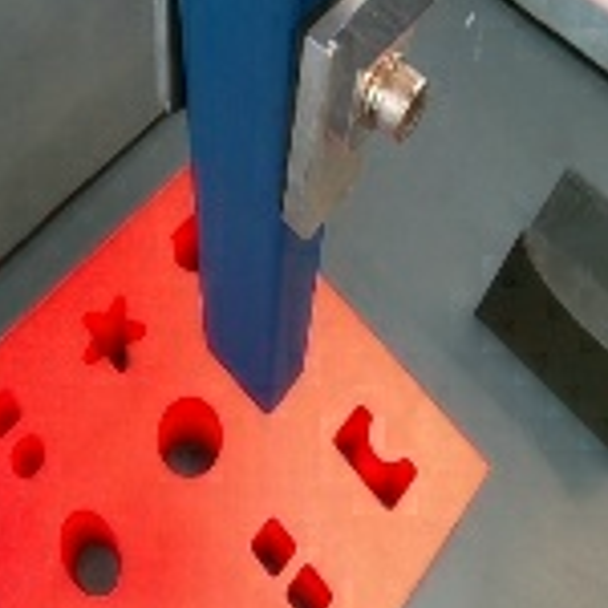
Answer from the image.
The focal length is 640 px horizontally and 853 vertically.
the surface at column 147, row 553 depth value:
32 cm.
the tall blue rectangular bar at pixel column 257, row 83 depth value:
13 cm.
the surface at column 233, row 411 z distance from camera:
35 cm.
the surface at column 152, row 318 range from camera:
36 cm.
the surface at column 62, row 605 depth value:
30 cm.
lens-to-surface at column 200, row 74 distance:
14 cm.
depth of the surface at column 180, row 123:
49 cm.
